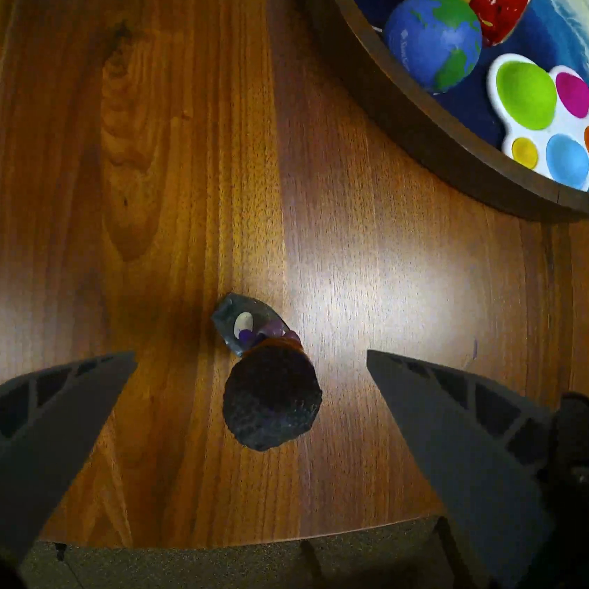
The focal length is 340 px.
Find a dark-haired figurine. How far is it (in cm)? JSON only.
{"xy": [274, 396], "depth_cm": 13.0}
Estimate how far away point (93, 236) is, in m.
0.232
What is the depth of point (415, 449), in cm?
8.4
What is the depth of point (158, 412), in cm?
22.9
